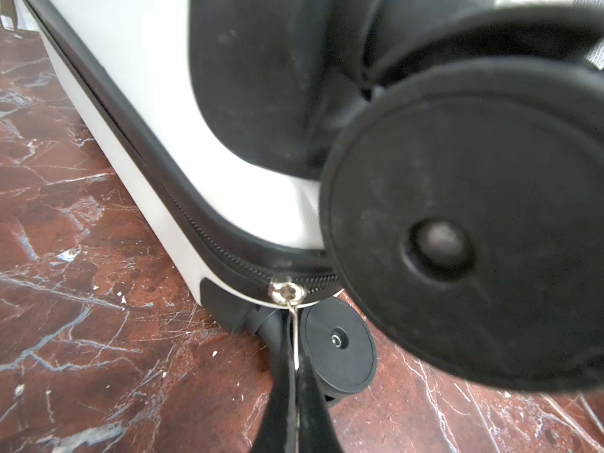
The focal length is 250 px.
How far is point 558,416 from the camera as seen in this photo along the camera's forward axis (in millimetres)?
231

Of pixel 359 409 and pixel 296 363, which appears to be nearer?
pixel 296 363

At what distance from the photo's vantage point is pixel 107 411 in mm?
138

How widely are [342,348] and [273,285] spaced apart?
0.294 feet

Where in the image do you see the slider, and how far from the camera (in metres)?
(286,293), 0.093 metres

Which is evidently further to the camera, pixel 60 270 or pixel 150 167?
pixel 60 270

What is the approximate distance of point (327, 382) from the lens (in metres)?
0.141

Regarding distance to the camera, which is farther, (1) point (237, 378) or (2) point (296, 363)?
(1) point (237, 378)

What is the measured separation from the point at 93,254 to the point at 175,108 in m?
0.158

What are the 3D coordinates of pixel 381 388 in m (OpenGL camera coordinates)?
(0.060, -0.115, -0.195)

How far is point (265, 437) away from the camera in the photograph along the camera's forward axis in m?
0.060

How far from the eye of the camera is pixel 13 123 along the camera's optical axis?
0.234 m

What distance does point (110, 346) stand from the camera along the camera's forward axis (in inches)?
6.15

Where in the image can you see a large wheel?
(486, 242)

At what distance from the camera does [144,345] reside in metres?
0.162

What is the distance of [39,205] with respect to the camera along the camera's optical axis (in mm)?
194

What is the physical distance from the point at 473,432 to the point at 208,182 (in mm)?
255

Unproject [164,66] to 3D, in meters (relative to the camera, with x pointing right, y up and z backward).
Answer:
(-0.045, 0.049, -0.082)

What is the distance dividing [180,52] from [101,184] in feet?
0.681
